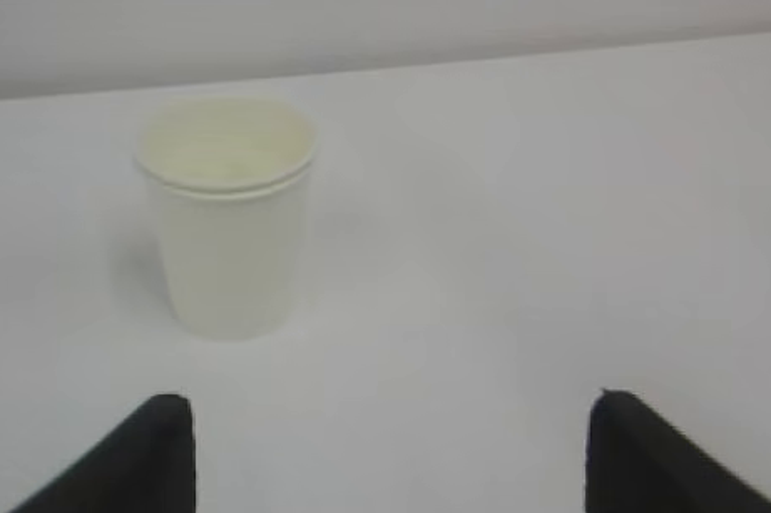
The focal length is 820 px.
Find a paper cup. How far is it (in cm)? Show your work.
Position in the image: (223, 164)
Opposite edges: (225, 99), (225, 338)
Size in the image = 338 − 99 = 239 px
Real size ≈ 9.9 cm
Depth = focal length × real size ÷ size in the image = 820 × 9.9 ÷ 239 = 34.0 cm
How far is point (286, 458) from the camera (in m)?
0.296
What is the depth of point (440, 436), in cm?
30.8
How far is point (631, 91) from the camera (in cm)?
57.4
